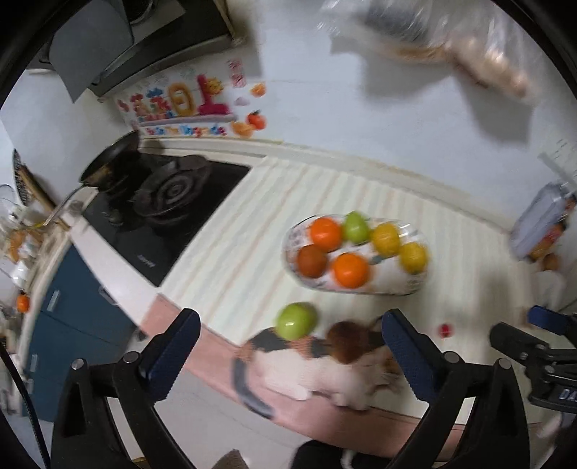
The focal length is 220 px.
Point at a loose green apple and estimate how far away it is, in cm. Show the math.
Pixel: (297, 320)
Opposite edges: (289, 303), (303, 338)
Span in the image = √((303 − 289)² + (338 − 303)²) = 38 px
True span ≈ 5.7 cm
Depth = focal length × true span / span in the image = 220 × 5.7 / 38 = 33.0 cm
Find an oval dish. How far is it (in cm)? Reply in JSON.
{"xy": [360, 288], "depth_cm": 35.6}
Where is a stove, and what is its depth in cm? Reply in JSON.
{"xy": [173, 201], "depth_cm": 51.8}
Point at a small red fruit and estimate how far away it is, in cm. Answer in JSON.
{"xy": [446, 330], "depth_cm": 29.2}
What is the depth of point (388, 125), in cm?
39.4
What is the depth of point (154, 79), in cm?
49.4
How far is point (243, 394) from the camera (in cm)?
29.5
